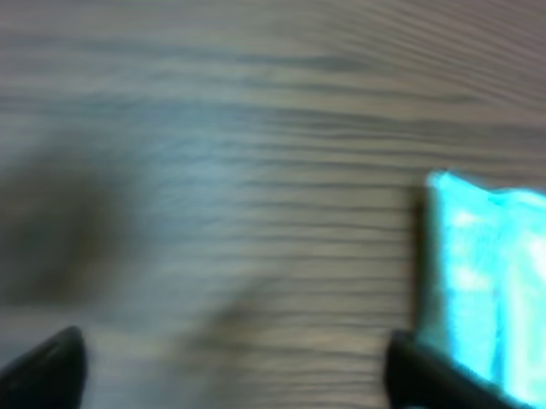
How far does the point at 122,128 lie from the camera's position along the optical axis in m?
0.140

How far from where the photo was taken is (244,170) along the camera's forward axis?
0.523 feet

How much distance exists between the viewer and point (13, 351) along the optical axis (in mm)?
122

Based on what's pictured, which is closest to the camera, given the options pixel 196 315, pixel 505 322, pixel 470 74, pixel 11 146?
pixel 11 146

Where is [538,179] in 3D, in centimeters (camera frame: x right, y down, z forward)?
(14.5, -1.4, 23.1)

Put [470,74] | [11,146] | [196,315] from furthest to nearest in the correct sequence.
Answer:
[470,74] → [196,315] → [11,146]

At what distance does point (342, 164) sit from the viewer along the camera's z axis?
0.586ft

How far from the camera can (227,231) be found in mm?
155

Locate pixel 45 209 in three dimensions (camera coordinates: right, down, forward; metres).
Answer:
(-0.079, 0.002, 0.128)

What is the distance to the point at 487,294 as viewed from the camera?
0.579 ft

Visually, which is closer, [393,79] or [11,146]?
[11,146]

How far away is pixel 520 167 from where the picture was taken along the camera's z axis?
225 millimetres

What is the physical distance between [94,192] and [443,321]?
0.156m

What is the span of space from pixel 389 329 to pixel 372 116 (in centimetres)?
9.9

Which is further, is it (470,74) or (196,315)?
(470,74)

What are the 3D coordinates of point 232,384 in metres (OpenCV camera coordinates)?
(-0.016, 0.071, 0.154)

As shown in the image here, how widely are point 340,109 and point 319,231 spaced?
2.18 inches

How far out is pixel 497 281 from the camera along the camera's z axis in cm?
17.7

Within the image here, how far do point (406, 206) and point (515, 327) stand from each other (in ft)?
0.219

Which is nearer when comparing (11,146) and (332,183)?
(11,146)

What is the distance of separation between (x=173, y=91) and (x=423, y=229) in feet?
0.435

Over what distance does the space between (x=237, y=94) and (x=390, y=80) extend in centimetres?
7.8

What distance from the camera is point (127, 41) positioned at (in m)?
0.142
